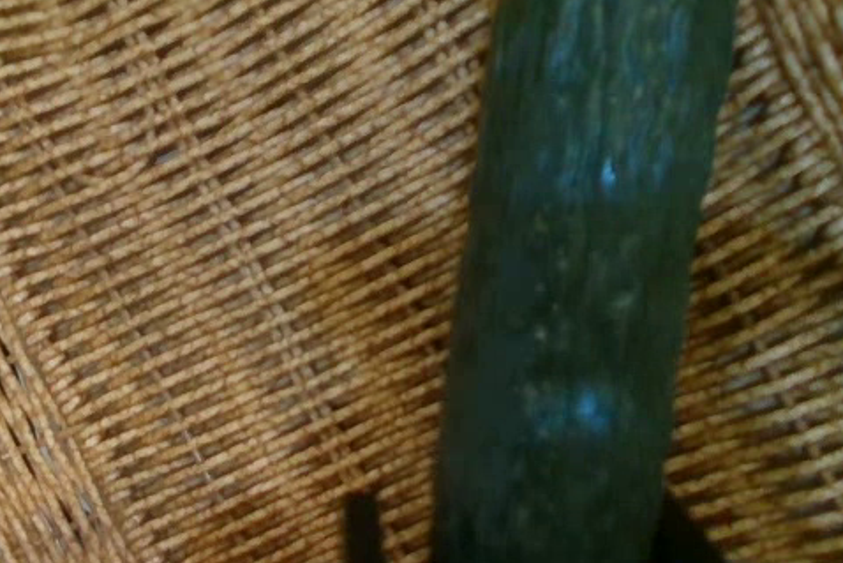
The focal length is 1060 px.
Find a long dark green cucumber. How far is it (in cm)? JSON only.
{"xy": [591, 292], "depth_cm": 17.3}
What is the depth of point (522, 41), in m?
0.177
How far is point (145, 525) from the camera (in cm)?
25.8
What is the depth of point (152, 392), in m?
0.252
